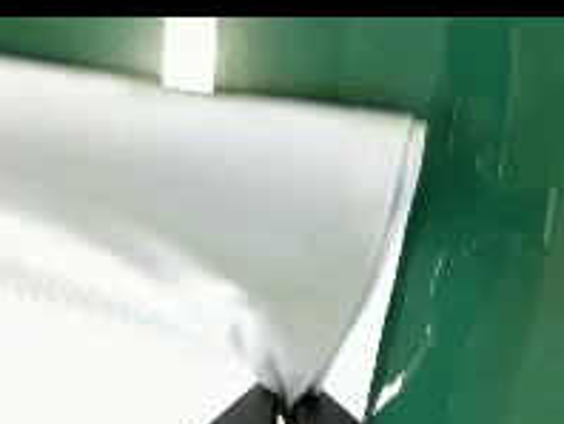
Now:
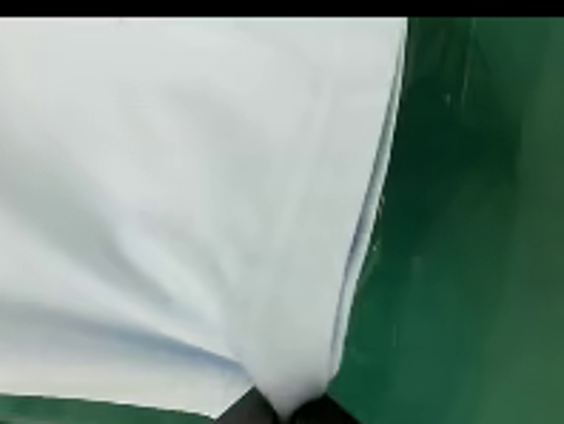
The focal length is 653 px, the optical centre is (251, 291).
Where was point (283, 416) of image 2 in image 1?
on the gripper
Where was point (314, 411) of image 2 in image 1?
on the gripper
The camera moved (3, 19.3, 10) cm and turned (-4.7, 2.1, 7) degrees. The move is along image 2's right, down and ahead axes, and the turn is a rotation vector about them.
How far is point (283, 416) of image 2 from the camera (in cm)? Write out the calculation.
In image 1: it moves with the camera, so can't triangulate
Depth ≈ 14.5 cm
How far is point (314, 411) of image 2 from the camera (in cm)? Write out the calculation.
In image 1: it moves with the camera, so can't triangulate
Depth ≈ 14.0 cm
